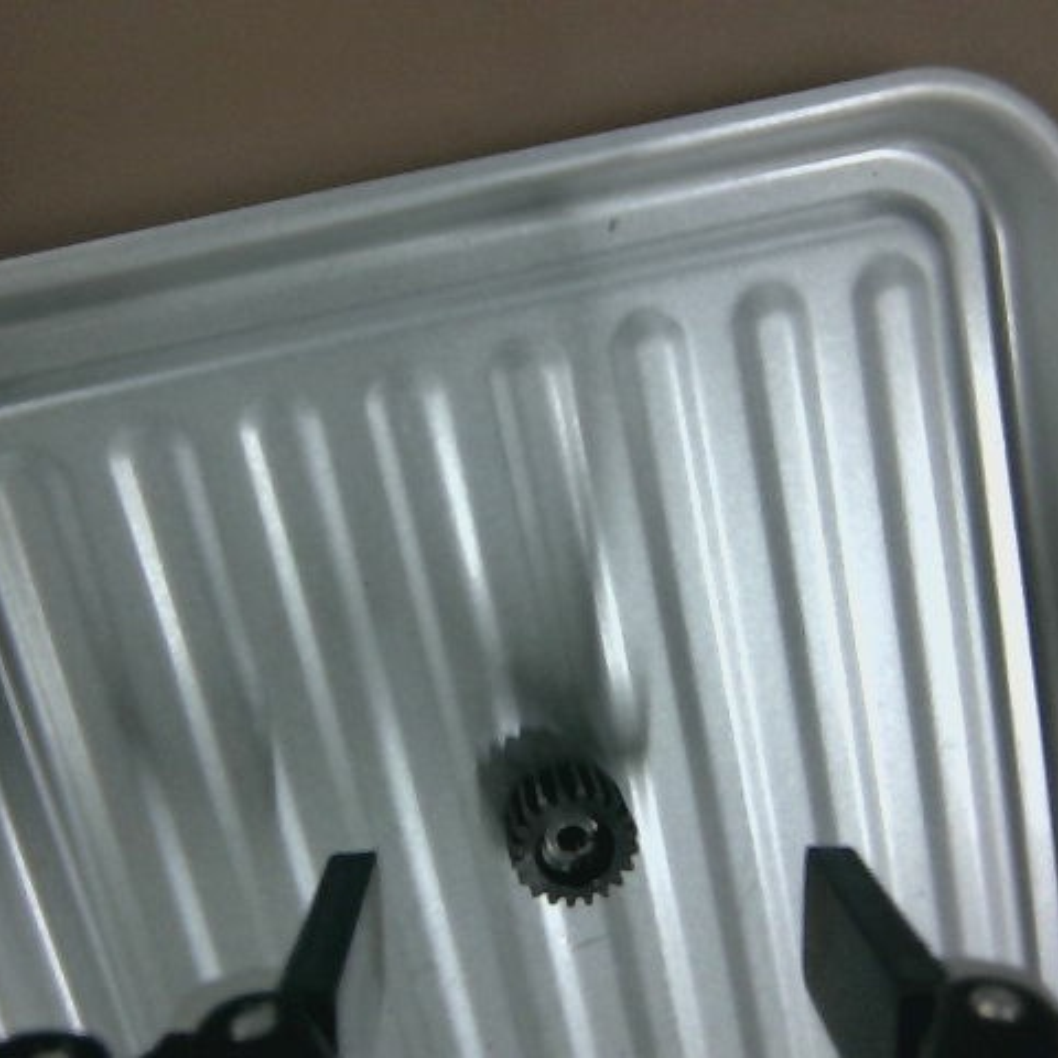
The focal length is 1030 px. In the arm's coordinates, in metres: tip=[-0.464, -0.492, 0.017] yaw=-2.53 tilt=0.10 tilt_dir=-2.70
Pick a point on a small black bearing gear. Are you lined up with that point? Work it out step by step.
Small black bearing gear: at (569, 825)
Where the gripper would land: (577, 865)
Error right in the image ≈ -0.001 m
Error up in the image ≈ 0.006 m
Image right, in the arm's axes = (cos(yaw), sin(yaw)) = (cos(-2.53), sin(-2.53)) = (-0.819, -0.574)
Image up, in the arm's axes = (-sin(yaw), cos(yaw)) = (0.574, -0.819)
Move = error right × image right + error up × image up = -0.001 × (-0.819, -0.574) + 0.006 × (0.574, -0.819) = (0.004, -0.004) m
Goal = tip + move = (-0.464, -0.492) + (0.004, -0.004) = (-0.460, -0.496) m
Distance to move = √(0.004² + (-0.004)²) = 0.006 m
Lined up (within 0.02 m)? 0.006 < 0.02, so yes
